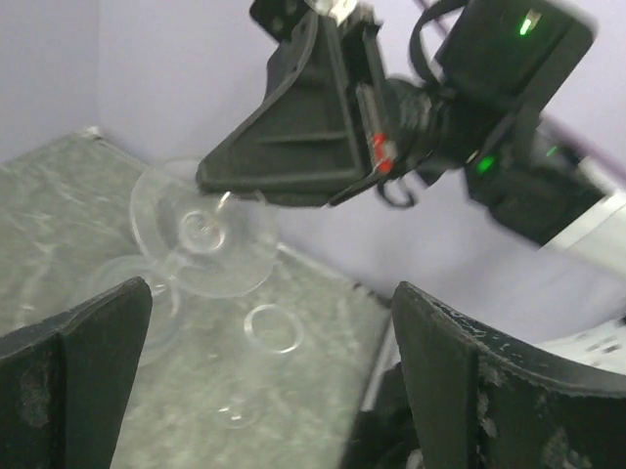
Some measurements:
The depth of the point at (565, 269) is 66.3 cm.
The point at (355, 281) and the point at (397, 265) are 8.8 cm apart.
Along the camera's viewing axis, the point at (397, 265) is 77.6 cm out.
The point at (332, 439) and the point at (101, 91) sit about 75.0 cm from each other.
